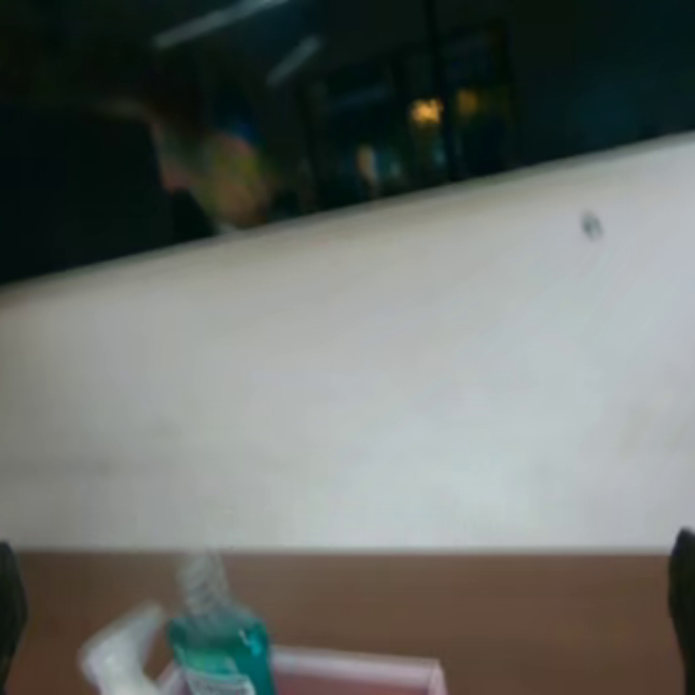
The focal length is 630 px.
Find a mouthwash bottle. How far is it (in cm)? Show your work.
Location: (219, 636)
Endpoints: (168, 631), (262, 622)
Size in the image = sqrt((262 - 168)**2 + (631 - 622)**2) = 94 px
Real size ~ 6.7 cm
Depth = focal length * real size / size in the image = 630 * 6.7 / 94 = 44.9 cm
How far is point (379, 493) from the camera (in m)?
0.72
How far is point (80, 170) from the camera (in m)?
0.85
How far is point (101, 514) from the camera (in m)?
0.88
